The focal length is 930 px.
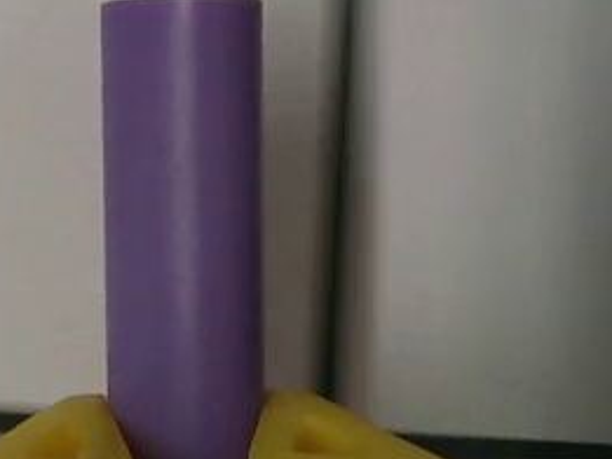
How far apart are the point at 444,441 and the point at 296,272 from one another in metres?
0.030

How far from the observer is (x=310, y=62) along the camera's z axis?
0.127m

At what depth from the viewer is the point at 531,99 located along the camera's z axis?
13.2cm

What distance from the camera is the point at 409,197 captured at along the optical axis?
0.130 m

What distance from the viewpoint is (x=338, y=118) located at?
128 millimetres

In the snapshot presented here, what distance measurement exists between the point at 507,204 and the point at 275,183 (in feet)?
0.105

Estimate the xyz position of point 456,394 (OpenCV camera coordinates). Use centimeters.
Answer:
(2.0, 2.2, 13.2)

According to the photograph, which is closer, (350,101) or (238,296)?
(238,296)

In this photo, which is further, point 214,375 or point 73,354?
point 73,354

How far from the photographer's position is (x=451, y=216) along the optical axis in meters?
0.131

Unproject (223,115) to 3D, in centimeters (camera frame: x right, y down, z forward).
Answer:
(-0.7, -1.0, 8.2)

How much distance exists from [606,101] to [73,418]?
0.286 ft

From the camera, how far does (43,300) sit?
12.1 centimetres

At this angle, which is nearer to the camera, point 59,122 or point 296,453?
point 296,453

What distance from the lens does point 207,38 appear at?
0.264 feet

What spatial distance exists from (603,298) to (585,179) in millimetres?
16

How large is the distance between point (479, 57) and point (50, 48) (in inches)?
2.32

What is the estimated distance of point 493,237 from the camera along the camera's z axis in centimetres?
13.2

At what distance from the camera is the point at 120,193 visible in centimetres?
8.4

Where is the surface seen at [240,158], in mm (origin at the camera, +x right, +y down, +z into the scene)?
(-6, -6, 84)

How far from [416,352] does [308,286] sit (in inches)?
0.67
